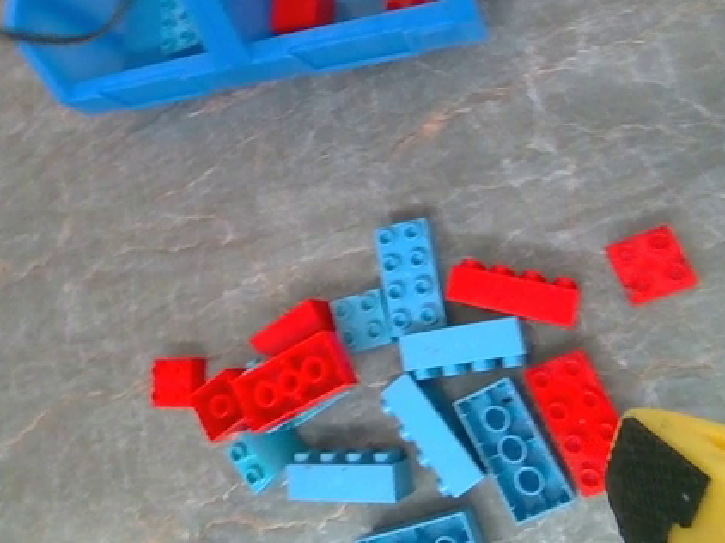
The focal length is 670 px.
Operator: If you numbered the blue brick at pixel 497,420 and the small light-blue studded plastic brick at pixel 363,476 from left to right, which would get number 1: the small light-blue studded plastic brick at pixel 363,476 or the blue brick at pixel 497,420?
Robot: The small light-blue studded plastic brick.
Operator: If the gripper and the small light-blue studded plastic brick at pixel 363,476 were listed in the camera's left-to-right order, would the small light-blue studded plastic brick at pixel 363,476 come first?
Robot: No.
